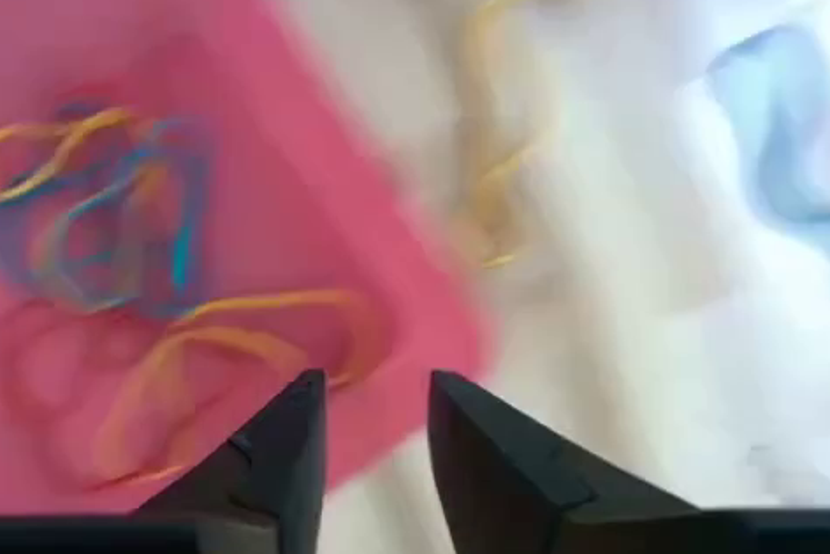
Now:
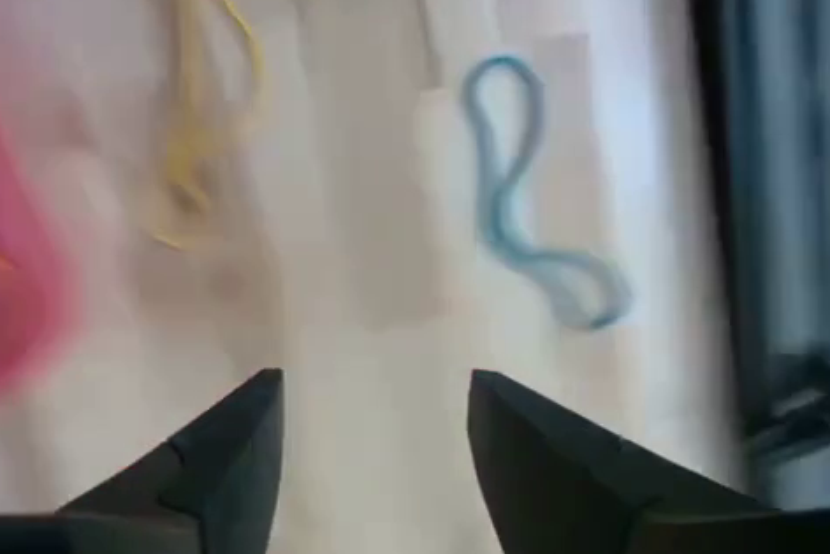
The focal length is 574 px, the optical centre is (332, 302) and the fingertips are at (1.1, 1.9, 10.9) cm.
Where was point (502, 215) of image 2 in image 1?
[774, 183]
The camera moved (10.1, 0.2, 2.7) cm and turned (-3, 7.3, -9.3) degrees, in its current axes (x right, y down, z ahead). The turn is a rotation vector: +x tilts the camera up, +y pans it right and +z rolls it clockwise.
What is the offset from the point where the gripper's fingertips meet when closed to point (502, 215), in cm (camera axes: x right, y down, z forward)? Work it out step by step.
In image 1: (774, 183)
Lens distortion: small
Corrected for the turn = (774, 183) rotated by (3, -7.3, 9.3) degrees = (685, 225)
Disparity in x = 685 - 502 = 183 px
Pixels from centre = 685 - 332 = 353 px
Depth = (focal length * move right - pixels from centre * move ahead) / disparity = (574 * 10.1 - 353 * 2.7) / 183 = (5797.4 - 953.1) / 183 = 4844.3 / 183 = 26.5 cm
Right of the camera = (x - centre x) * depth / focal length = (502 - 332) * 26.5 / 574 = 7.8 cm
Down from the camera = (y - centre y) * depth / focal length = (215 - 302) * 26.5 / 574 = -4.0 cm
From the fingertips = (right, down, depth) - fingertips = (7.8, -4.0, 26.5) - (1.1, 1.9, 10.9) = (6.7, -5.9, 15.6) cm
Would the fingertips close on that exact spot? no
